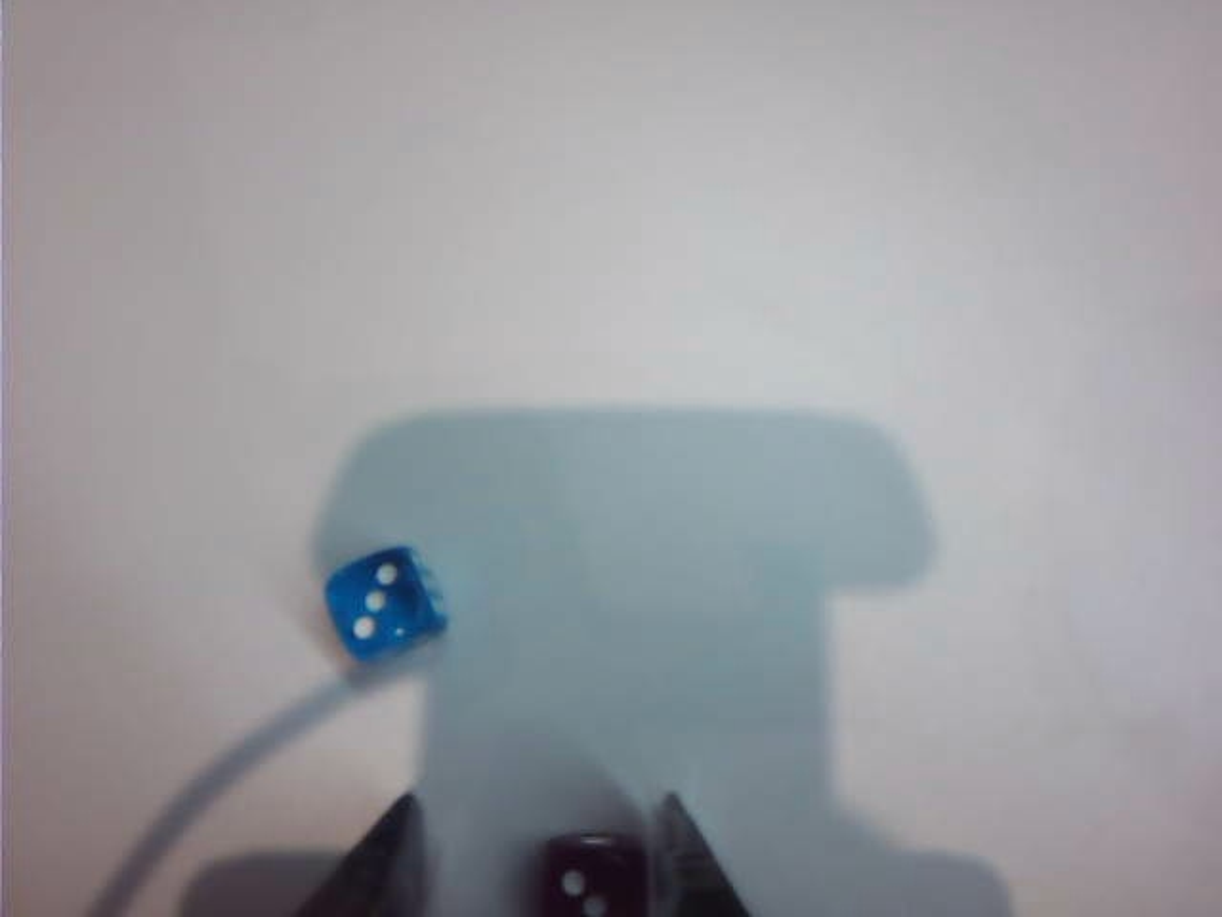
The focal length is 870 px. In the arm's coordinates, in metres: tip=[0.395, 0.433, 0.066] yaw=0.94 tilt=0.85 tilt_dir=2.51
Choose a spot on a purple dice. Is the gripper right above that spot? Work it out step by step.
Purple dice: pixel (587, 874)
Going straight down, the gripper lands at: (554, 783)
Gap right in the picture ~ 0.004 m
Gap up in the picture ~ -0.009 m
Picture right, in the arm's axes = (cos(yaw), sin(yaw)) = (cos(0.94), sin(0.94)) = (0.590, 0.808)
Picture up, in the arm's axes = (-sin(yaw), cos(yaw)) = (-0.808, 0.590)
Move = gap right * picture right + gap up * picture up = 0.004 * (0.590, 0.808) + (-0.009) * (-0.808, 0.590) = (0.010, -0.002) m
Target = tip + move = (0.395, 0.433) + (0.010, -0.002) = (0.405, 0.431) m
Distance to move = sqrt(0.010**2 + (-0.002)**2) = 0.010 m
Lined up (within 0.02 m)? 0.010 < 0.02, so yes
